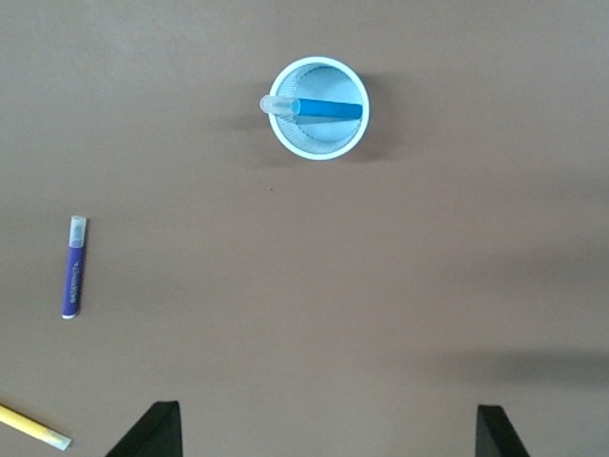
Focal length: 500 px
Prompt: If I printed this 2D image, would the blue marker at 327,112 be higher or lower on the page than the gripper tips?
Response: The blue marker at 327,112 is higher in the 2D image.

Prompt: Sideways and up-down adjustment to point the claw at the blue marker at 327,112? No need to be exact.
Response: 0.02 m to the left and 0.14 m up.

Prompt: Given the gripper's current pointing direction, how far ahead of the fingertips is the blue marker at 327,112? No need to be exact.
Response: Still 0.34 m.

